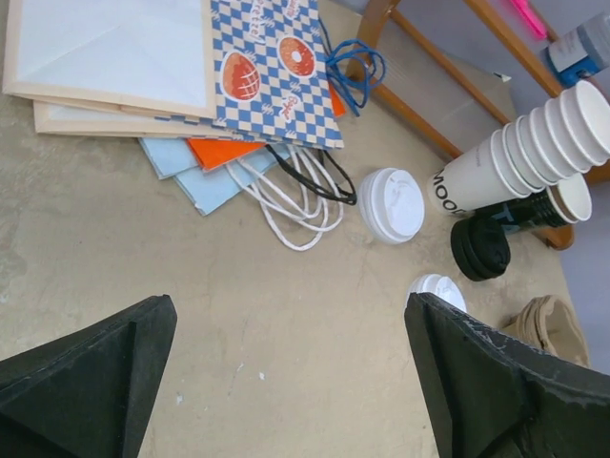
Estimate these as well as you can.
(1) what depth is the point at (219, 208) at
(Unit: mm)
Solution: approx. 372 mm
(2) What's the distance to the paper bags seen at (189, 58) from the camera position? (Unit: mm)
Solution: approx. 359 mm
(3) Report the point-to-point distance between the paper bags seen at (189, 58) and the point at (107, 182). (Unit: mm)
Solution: approx. 130 mm
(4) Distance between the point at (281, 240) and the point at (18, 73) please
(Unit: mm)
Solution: approx. 244 mm
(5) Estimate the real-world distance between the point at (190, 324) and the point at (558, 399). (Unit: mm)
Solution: approx. 300 mm
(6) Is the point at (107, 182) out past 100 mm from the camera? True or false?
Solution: true
